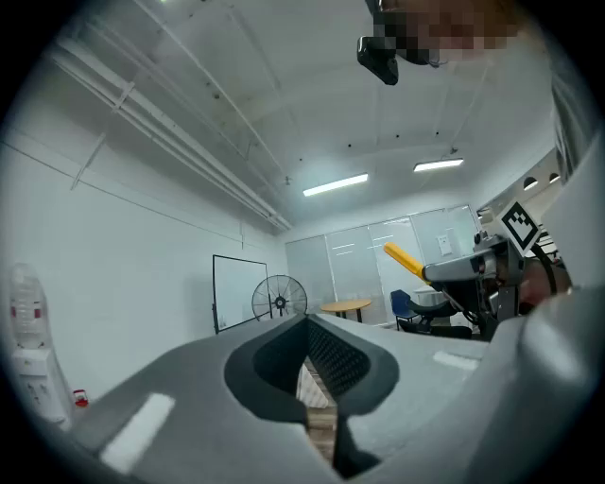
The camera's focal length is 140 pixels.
**Question:** How far does pixel (x=371, y=167) lie from the point of view of this shot? Answer in meters. Answer in a sentence.
**Answer:** The distance between the lens and pixel (x=371, y=167) is 2.71 m.

**Question:** Say whether pixel (x=188, y=193) is located less than 0.9 m from the camera that shot this. Answer yes or no.
**Answer:** No

**Question:** what is distance of pixel (x=176, y=271) to the camera
Answer in meters. Answer in a sentence.
**Answer:** Pixel (x=176, y=271) is at a depth of 1.22 m.

